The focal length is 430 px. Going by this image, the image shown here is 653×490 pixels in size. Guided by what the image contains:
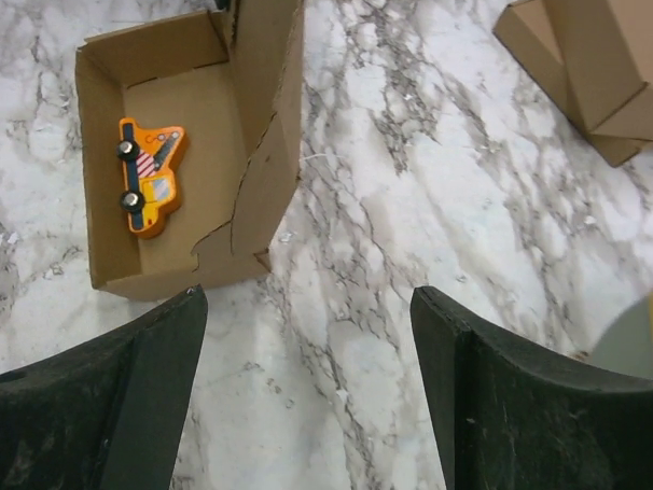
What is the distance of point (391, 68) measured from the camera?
419 millimetres

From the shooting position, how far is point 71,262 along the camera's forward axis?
295 mm

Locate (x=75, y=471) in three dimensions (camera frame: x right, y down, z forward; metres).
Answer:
(-0.043, 0.039, 0.072)

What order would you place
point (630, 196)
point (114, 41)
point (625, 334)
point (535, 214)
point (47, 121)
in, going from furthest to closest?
point (630, 196) > point (535, 214) > point (47, 121) > point (114, 41) > point (625, 334)

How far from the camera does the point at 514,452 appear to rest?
2.90 inches

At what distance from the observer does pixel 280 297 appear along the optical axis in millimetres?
311

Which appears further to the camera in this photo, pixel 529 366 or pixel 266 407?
pixel 266 407

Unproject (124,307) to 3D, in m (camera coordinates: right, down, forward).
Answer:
(-0.138, 0.043, 0.290)

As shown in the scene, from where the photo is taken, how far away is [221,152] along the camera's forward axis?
0.321 m

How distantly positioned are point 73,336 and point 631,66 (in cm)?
46.8

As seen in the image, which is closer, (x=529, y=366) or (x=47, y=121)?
(x=529, y=366)

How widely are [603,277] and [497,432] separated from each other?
1.169 feet

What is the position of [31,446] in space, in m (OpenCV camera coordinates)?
(-0.043, 0.029, 0.061)

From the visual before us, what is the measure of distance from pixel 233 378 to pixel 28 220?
186 mm

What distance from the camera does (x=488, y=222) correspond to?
368 millimetres

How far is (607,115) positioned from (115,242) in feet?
1.335

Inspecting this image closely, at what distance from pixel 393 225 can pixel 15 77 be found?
33.3 cm

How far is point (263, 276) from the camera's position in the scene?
0.314m

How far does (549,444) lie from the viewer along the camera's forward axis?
63 millimetres

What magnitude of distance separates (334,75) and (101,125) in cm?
21.2

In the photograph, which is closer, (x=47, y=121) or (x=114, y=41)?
(x=114, y=41)

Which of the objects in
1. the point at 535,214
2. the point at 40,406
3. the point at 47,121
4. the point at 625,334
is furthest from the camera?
the point at 535,214

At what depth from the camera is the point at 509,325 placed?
334 mm
